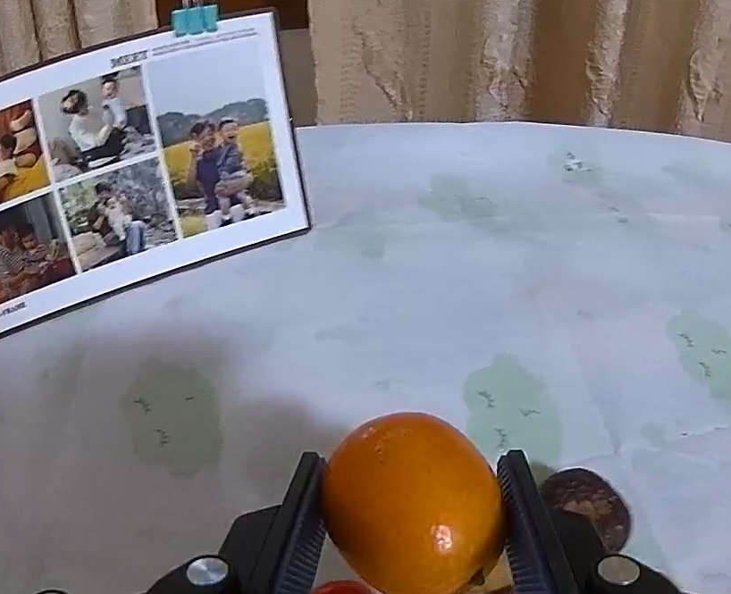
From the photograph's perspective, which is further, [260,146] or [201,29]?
[260,146]

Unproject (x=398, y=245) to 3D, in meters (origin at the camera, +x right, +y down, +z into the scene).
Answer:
(0.020, -0.032, 0.333)

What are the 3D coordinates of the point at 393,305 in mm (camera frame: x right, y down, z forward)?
(15, 4, 291)

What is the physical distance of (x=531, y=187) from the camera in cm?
38.7

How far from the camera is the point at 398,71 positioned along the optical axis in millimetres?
622

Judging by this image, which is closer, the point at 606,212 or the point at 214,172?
the point at 214,172

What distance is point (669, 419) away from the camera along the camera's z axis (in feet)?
0.730

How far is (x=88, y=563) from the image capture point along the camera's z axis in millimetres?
177

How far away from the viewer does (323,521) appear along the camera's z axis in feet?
0.354

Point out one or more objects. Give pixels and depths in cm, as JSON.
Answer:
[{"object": "clipped photo card", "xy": [71, 184], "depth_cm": 27.6}]

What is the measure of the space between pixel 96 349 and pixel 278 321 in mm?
102

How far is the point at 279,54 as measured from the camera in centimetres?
30.6

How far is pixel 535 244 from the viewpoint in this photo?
0.331 m

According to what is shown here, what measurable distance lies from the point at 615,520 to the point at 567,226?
0.227 metres

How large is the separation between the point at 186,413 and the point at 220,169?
0.148 m

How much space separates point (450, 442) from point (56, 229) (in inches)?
10.66

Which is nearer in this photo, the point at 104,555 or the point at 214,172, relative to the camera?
the point at 104,555

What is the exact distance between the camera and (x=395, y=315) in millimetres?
284
